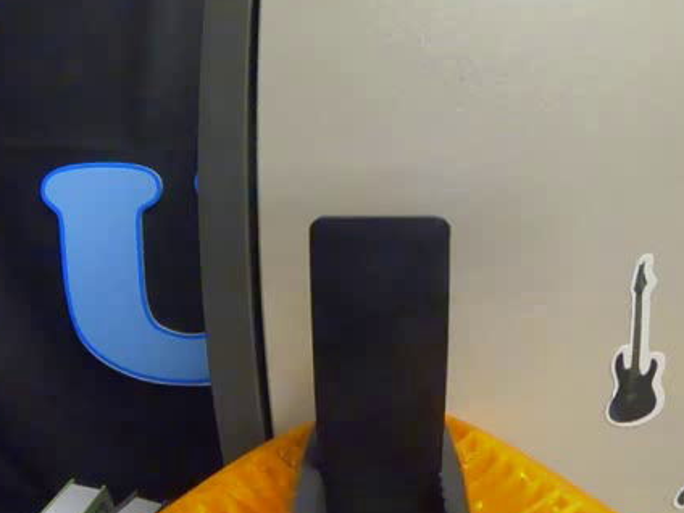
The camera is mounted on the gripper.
Which of the surface at (x=418, y=484) and the surface at (x=531, y=376) is at the front, depth-wise?
[A] the surface at (x=531, y=376) [B] the surface at (x=418, y=484)

[B] the surface at (x=418, y=484)

Tell me which of the surface at (x=360, y=99) and the flat black handle near (x=379, y=321) sits nearer to the lens.
[A] the flat black handle near (x=379, y=321) [B] the surface at (x=360, y=99)

[A] the flat black handle near (x=379, y=321)

Estimate the camera's range to the surface at (x=663, y=54).
[A] 13.8 centimeters [B] 2.9 centimeters [C] 6.3 centimeters

[A] 13.8 centimeters

Based on this photo, what's the distance between the surface at (x=360, y=99) and the flat black handle near (x=379, y=321)?
[A] 13.6 centimeters [B] 7.2 centimeters

[B] 7.2 centimeters

Of the surface at (x=475, y=350) and the surface at (x=433, y=323), which has the smaller depth?
[A] the surface at (x=433, y=323) [B] the surface at (x=475, y=350)

[A] the surface at (x=433, y=323)

How far does the surface at (x=483, y=378) lie from the point of view of this shot?
[A] 7.8 centimeters [B] 15.2 centimeters [C] 29.6 centimeters [D] 4.0 centimeters

[B] 15.2 centimeters

